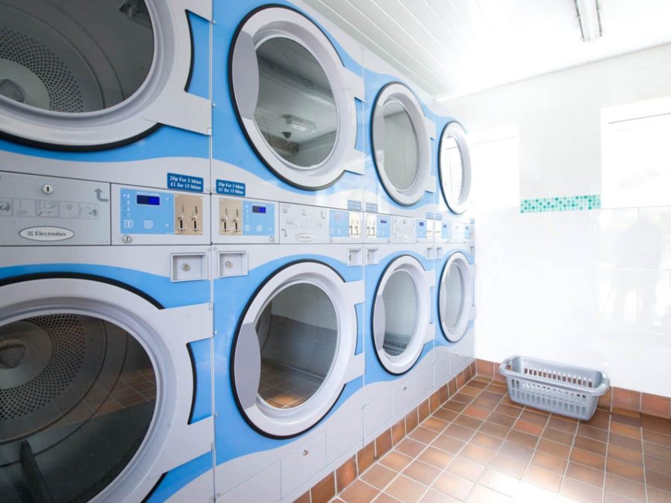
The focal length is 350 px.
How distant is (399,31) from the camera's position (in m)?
2.18

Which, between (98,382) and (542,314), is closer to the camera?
(98,382)

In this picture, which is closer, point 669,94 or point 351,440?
point 351,440

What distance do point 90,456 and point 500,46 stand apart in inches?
118

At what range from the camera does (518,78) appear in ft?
9.54

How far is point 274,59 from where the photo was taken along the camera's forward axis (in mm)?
1472

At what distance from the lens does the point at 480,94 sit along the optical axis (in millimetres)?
3135

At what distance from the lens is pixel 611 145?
103 inches

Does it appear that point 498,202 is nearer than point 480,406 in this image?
No

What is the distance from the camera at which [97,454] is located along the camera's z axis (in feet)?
3.17

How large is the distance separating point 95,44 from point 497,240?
2.96m

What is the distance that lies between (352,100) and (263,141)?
2.03ft

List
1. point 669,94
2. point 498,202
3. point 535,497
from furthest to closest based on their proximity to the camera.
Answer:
point 498,202, point 669,94, point 535,497

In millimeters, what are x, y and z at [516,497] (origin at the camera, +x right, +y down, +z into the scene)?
(862, 1173, 1696)

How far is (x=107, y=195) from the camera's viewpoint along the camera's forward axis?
95 centimetres

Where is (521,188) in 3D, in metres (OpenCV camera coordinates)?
(1.54, -0.52, 2.95)

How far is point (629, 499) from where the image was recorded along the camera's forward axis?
168cm

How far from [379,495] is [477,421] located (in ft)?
3.38

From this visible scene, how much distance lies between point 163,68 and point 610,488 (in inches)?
104

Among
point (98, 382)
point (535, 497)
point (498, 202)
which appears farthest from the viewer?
point (498, 202)

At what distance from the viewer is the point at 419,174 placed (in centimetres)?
240

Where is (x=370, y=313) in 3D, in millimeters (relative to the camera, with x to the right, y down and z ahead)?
(182, 324, 1870)

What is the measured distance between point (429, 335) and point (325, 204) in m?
1.32
